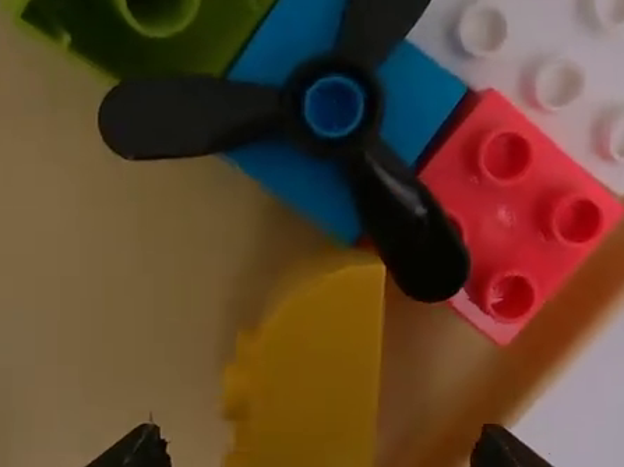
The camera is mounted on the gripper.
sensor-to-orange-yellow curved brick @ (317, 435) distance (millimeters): 84
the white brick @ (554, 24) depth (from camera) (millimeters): 96
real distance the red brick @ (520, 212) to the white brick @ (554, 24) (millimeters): 34
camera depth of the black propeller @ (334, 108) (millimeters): 82
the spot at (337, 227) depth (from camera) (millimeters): 91
